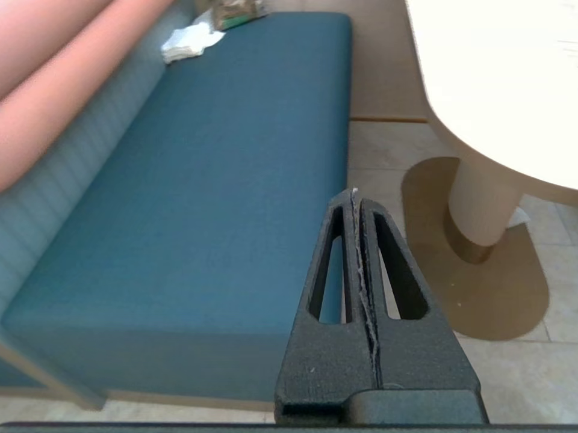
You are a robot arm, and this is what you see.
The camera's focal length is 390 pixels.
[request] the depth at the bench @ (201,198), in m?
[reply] ~0.750 metres
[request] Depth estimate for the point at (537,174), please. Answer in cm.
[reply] ~31.8 centimetres
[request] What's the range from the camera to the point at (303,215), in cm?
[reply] ~69.7 centimetres
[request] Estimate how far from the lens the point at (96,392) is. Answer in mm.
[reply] ~885 millimetres
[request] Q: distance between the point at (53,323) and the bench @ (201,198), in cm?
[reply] ~30.5 centimetres
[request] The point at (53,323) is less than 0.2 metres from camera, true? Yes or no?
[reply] no
